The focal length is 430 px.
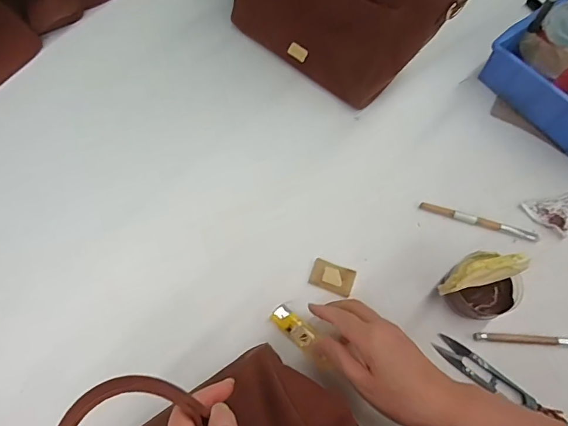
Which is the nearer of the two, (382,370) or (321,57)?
(382,370)

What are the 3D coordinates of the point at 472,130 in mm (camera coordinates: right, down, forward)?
(236, -105, 563)

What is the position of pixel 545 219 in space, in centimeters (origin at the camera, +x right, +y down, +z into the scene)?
(29.6, 0.8, 51.4)

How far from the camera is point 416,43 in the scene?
0.482m

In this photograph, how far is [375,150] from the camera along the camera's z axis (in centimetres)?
55.6

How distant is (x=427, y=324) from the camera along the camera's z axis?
1.550 ft

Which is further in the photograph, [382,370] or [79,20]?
[79,20]

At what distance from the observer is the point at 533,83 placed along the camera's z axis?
0.530 meters

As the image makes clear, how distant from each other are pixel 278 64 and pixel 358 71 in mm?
124

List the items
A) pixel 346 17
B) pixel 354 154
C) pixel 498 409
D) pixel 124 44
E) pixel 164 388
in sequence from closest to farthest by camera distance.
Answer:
1. pixel 164 388
2. pixel 498 409
3. pixel 346 17
4. pixel 354 154
5. pixel 124 44

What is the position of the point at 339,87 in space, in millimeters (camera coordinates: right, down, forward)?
(70, -161, 558)

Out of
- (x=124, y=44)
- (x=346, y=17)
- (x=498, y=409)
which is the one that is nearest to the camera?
(x=498, y=409)

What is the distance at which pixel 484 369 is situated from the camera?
44.9 centimetres

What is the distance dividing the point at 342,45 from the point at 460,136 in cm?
18.9

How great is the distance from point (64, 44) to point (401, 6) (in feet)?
1.554

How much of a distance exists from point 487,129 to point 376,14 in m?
0.208

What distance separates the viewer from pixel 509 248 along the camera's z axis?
1.667ft

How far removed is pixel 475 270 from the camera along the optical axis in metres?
0.420

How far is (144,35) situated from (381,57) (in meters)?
0.352

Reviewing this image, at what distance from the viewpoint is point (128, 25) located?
24.64 inches

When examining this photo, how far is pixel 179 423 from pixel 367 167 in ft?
1.230

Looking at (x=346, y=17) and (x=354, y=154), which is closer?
(x=346, y=17)

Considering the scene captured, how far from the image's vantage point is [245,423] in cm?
33.2
